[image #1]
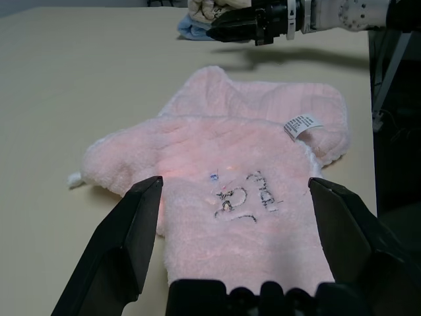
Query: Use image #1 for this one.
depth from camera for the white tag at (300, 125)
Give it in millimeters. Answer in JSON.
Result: {"result_mm": 210}
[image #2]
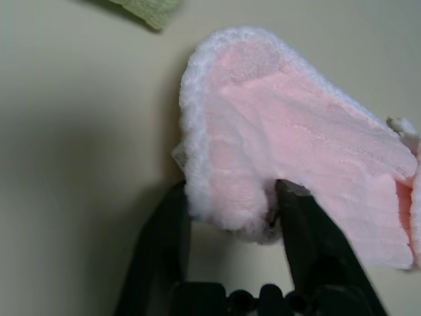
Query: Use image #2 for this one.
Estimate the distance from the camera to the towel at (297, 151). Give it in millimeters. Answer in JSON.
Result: {"result_mm": 144}
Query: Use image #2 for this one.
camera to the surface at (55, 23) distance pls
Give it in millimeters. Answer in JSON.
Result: {"result_mm": 114}
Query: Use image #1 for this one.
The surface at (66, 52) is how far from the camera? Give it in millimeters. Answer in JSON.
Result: {"result_mm": 571}
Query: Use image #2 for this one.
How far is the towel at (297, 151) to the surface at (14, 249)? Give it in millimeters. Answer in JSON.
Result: {"result_mm": 134}
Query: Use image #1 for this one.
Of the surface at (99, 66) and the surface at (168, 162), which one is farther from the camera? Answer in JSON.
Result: {"result": "surface at (99, 66)"}
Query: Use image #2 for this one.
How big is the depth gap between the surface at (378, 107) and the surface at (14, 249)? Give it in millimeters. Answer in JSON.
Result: {"result_mm": 148}
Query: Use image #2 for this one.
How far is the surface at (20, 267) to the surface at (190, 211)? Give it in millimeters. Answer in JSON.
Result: {"result_mm": 63}
